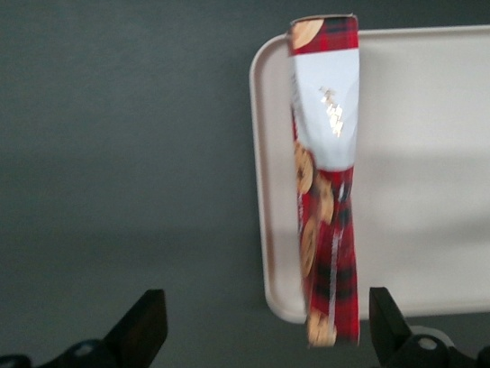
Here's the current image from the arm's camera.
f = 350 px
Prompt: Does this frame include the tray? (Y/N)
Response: Y

